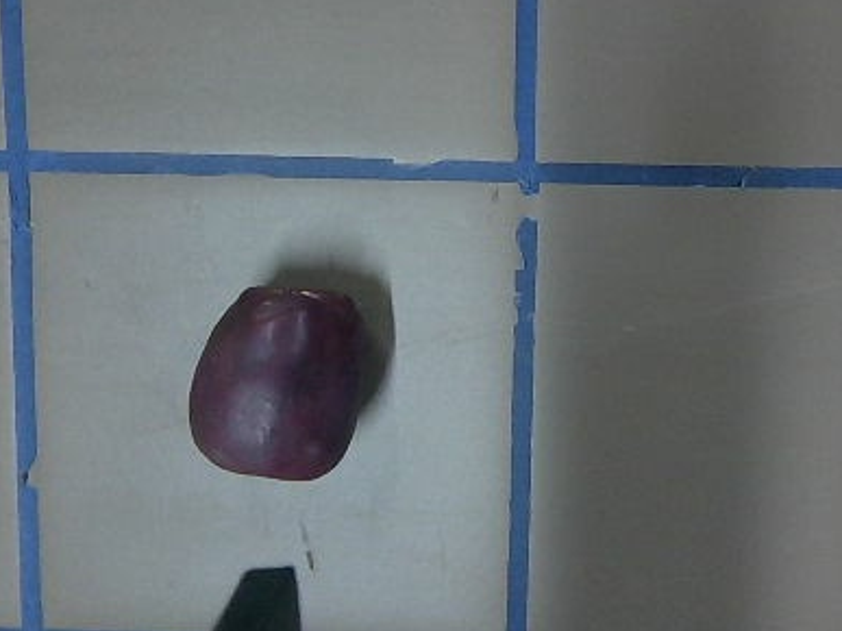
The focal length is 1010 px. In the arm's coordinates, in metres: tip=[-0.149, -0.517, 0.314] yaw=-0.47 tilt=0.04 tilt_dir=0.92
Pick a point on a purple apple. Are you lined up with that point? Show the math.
Purple apple: at (279, 379)
Spot straight below the gripper: (550, 291)
Error right in the image ≈ -0.117 m
Error up in the image ≈ -0.028 m
Image right, in the arm's axes = (cos(yaw), sin(yaw)) = (cos(-0.47), sin(-0.47)) = (0.892, -0.453)
Image up, in the arm's axes = (-sin(yaw), cos(yaw)) = (0.453, 0.892)
Move = error right × image right + error up × image up = -0.117 × (0.892, -0.453) + (-0.028) × (0.453, 0.892) = (-0.117, 0.028) m
Target = tip + move = (-0.149, -0.517) + (-0.117, 0.028) = (-0.266, -0.489) m
Distance to move = √((-0.117)² + 0.028²) = 0.120 m
Lined up (within 0.02 m)? 0.120 ≥ 0.02, so no
